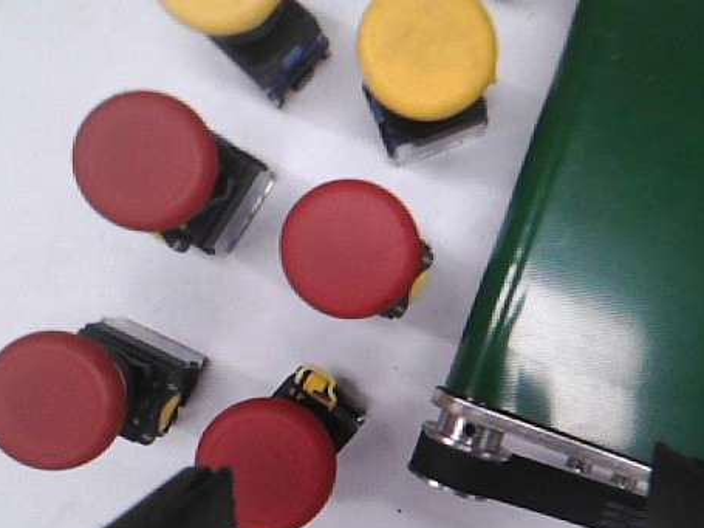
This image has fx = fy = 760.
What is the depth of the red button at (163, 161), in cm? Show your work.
Actual span ≈ 3.7 cm
Edges: (73, 161), (218, 161)
Span in the image = 218 - 73 = 145 px
Depth = focal length * actual span / span in the image = 760 * 3.7 / 145 = 19.4 cm
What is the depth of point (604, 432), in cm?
21.1
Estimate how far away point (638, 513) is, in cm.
22.6
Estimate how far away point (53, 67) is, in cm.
27.3
